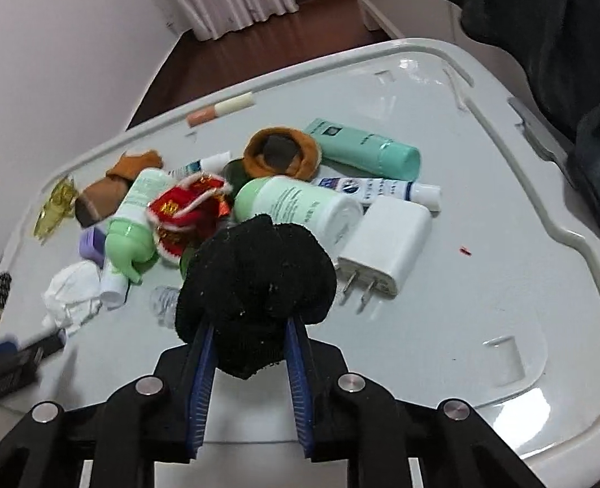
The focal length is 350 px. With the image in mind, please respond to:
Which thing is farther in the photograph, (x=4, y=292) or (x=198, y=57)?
(x=198, y=57)

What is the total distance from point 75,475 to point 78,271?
0.254m

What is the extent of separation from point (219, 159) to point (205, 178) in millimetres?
49

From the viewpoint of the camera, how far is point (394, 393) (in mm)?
165

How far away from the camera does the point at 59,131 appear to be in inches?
30.47

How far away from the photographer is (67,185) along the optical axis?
368mm

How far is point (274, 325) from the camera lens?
119mm

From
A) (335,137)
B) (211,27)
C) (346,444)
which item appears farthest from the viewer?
(211,27)

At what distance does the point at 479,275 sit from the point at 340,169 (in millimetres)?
136

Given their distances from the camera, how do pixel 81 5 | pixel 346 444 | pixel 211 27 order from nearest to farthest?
pixel 346 444 < pixel 81 5 < pixel 211 27

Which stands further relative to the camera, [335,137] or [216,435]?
[335,137]

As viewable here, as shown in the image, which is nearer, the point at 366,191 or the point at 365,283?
the point at 365,283

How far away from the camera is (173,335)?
22.5 centimetres

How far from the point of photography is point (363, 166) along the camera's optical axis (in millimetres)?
247

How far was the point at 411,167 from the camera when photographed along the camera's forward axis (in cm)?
23.1

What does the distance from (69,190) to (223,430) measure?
13.83 inches

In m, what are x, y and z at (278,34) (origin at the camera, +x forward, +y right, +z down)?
(1.460, -0.073, -1.010)

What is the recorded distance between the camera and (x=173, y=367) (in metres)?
0.086

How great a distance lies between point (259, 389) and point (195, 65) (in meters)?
1.751

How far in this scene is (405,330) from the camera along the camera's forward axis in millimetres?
183

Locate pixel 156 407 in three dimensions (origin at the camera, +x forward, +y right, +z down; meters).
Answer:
(0.069, -0.032, 0.038)

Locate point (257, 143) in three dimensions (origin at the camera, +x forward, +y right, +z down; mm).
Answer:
(255, -31, -76)

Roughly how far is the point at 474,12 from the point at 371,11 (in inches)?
35.31
